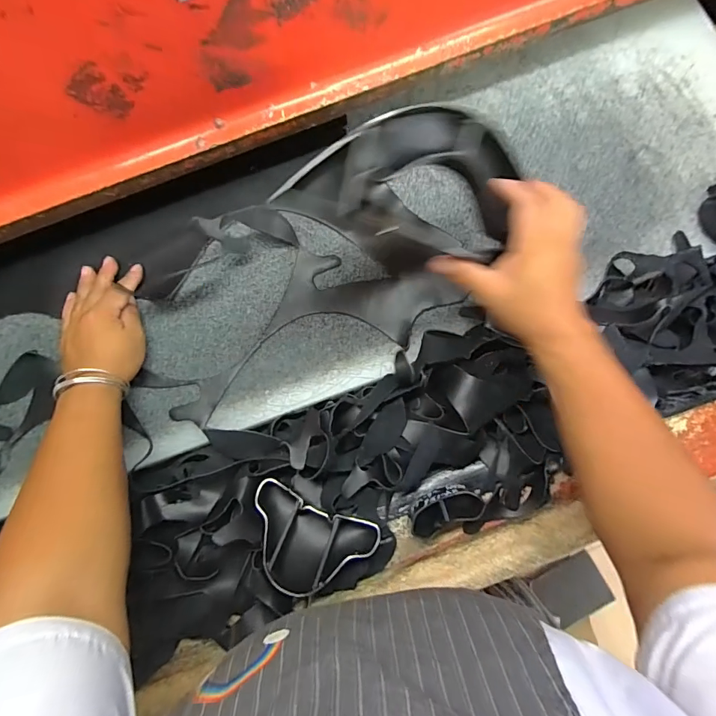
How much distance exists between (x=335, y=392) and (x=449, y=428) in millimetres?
127

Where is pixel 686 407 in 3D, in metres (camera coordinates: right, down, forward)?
(0.354, 0.054, 0.462)

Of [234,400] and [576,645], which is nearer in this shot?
[576,645]

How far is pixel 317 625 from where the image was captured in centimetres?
27.6

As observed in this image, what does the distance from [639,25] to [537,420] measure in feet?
1.674

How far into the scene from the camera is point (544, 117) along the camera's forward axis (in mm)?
523

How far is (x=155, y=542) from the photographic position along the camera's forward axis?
44.1cm

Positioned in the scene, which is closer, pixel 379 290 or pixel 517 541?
pixel 517 541

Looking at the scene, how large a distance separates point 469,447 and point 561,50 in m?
0.508

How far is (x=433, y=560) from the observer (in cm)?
42.7

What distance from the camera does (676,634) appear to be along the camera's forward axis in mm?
257

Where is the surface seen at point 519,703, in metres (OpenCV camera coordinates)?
(0.081, 0.173, 0.215)

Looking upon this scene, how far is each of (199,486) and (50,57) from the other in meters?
0.404

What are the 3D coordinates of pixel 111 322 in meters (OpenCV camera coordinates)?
(-0.257, -0.037, 0.449)

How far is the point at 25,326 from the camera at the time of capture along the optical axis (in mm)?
492

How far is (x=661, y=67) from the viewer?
52.9 centimetres

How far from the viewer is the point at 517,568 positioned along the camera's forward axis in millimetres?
408

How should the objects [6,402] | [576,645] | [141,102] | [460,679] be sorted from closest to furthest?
[460,679] < [576,645] < [141,102] < [6,402]

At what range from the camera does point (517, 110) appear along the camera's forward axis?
1.725ft

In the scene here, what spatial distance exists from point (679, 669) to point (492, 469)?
226 millimetres

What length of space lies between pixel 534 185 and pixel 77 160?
0.439 m

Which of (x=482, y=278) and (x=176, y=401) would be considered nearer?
(x=482, y=278)

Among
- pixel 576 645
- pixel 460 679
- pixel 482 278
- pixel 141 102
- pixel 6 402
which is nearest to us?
pixel 460 679
